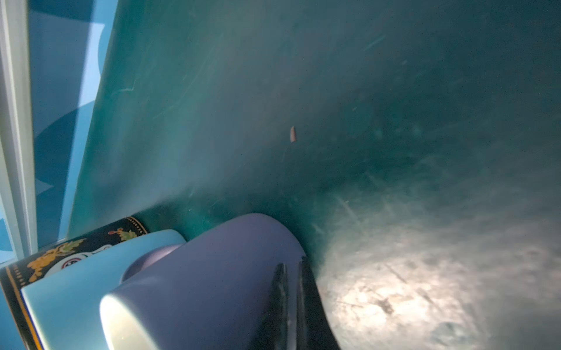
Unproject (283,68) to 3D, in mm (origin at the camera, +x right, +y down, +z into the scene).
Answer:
(1, -49, 113)

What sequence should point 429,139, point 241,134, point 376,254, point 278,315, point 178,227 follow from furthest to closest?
point 178,227 → point 241,134 → point 376,254 → point 429,139 → point 278,315

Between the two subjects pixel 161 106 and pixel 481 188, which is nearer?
pixel 481 188

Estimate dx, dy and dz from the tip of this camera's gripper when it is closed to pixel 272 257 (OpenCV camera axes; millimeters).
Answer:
(-4, 1, 15)

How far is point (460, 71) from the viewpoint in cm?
7.6

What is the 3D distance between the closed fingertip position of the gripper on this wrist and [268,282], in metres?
0.011

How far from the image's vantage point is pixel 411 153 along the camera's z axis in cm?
9.0

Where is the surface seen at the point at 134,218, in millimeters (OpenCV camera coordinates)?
(-201, 75, 268)

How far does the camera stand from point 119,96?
0.734ft

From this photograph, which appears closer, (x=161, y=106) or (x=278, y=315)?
(x=278, y=315)

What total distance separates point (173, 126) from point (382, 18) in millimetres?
176

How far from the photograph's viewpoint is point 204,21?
13.7cm

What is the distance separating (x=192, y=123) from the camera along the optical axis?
0.545 feet

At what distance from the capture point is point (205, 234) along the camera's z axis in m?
0.117

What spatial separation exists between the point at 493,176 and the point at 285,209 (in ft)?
0.333

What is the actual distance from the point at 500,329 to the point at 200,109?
20.7 cm

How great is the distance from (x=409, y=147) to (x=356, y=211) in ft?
0.135

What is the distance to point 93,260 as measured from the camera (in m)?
0.160

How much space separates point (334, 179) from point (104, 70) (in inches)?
11.22

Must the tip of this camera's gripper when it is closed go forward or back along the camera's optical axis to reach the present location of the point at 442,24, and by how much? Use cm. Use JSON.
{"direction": "back", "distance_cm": 1.9}

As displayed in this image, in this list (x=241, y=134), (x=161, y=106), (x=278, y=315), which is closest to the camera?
(x=278, y=315)

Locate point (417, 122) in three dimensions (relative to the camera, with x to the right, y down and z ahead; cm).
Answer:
(5.9, -1.5, 8.6)

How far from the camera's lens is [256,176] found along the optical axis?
0.141m

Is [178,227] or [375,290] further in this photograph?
[178,227]

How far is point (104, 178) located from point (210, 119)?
269 millimetres

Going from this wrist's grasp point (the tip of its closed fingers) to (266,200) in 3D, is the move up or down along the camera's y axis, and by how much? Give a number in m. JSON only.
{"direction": "up", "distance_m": 0.023}

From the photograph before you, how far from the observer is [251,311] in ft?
0.292
